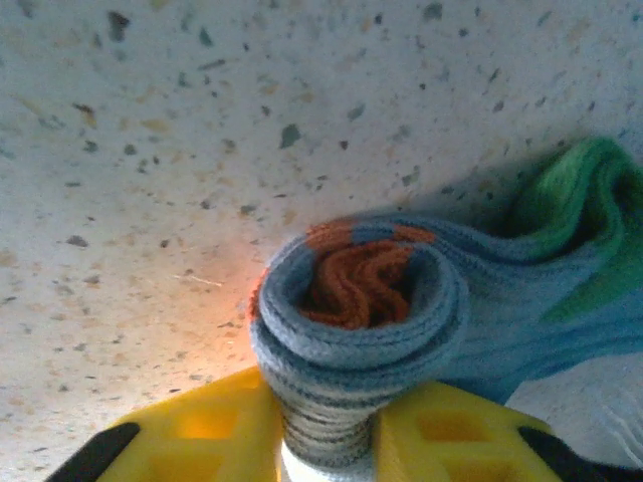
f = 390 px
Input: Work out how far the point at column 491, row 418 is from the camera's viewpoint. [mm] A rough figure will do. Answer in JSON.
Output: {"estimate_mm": 65}
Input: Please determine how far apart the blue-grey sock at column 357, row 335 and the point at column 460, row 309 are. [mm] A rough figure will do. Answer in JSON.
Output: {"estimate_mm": 23}
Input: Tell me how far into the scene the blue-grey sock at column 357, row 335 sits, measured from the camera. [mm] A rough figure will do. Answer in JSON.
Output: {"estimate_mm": 65}
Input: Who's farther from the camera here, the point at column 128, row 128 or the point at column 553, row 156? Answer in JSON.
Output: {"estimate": "point at column 553, row 156"}
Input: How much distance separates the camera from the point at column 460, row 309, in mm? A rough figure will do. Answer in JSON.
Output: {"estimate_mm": 75}
